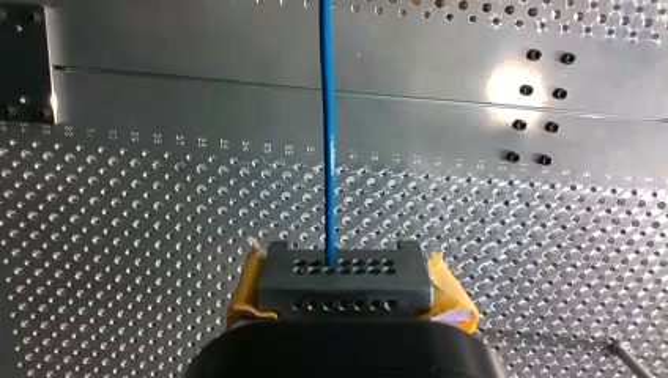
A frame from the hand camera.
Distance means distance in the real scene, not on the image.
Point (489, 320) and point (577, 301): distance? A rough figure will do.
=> 4 inches
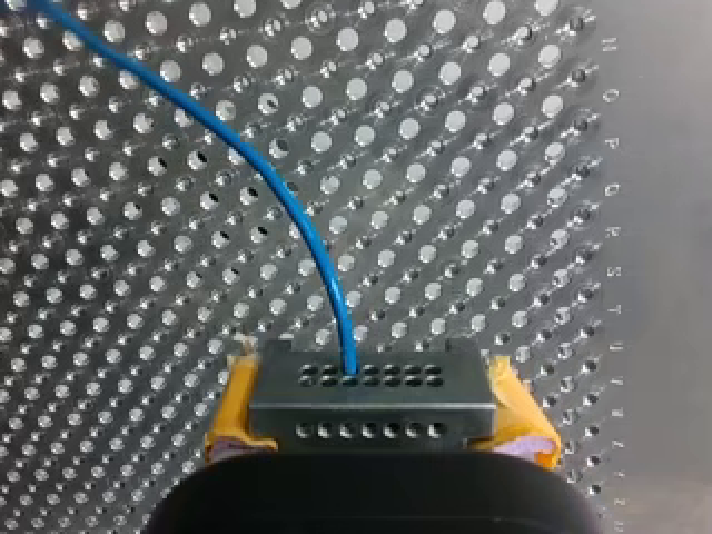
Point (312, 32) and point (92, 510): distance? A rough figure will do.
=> 13 inches
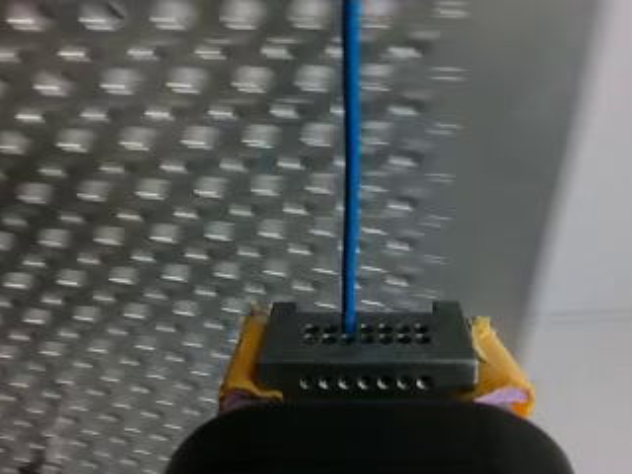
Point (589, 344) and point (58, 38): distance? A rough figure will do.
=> 10 inches
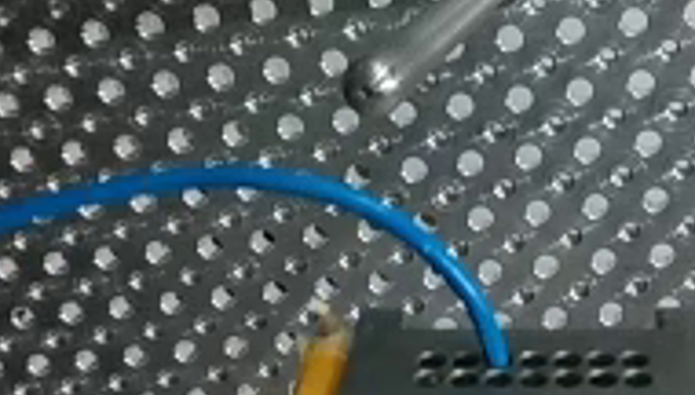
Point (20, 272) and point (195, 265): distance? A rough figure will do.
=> 3 inches
